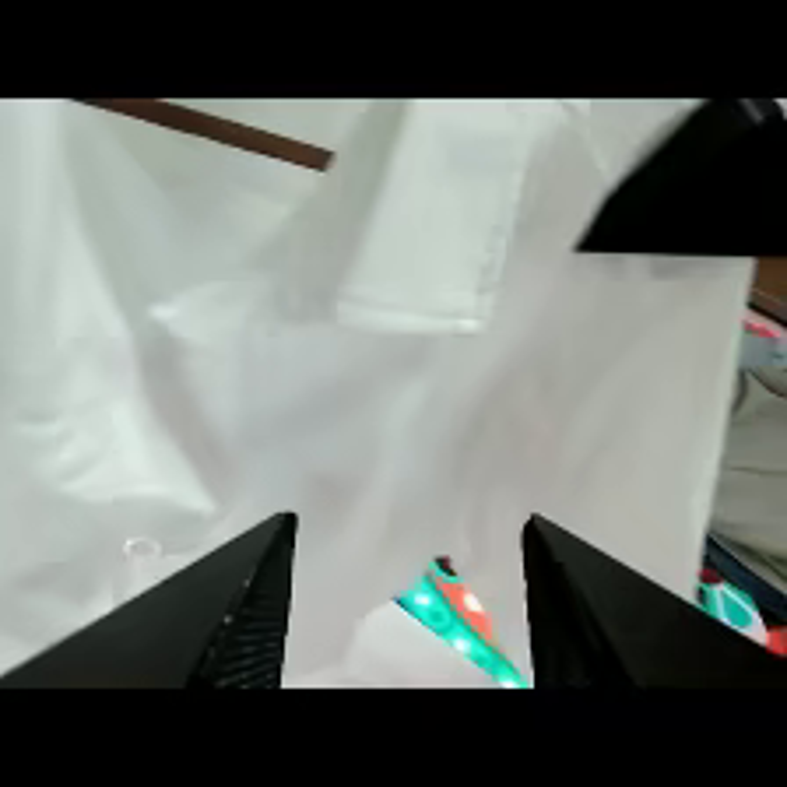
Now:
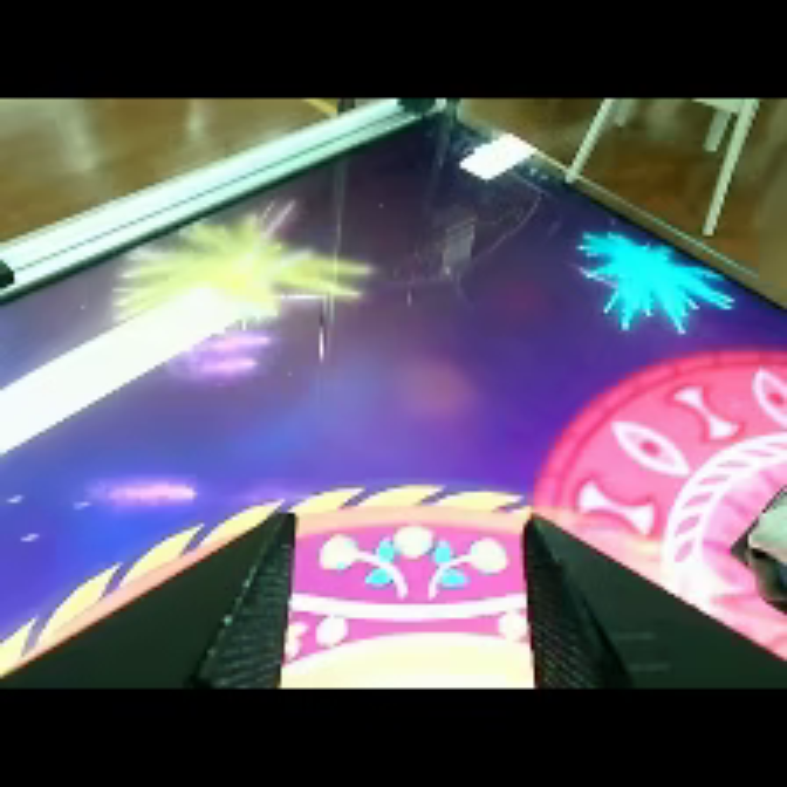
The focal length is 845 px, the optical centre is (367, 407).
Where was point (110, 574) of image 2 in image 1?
out of view
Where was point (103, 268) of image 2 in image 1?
out of view
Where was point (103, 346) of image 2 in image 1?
out of view
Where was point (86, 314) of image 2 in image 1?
out of view
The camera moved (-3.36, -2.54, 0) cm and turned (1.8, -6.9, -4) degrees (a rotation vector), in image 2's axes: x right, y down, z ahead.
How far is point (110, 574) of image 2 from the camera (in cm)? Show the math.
In image 1: out of view, so can't triangulate
Depth by eye ≈ 66.1 cm
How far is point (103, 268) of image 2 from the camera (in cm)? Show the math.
In image 1: out of view, so can't triangulate
Depth by eye ≈ 93.1 cm
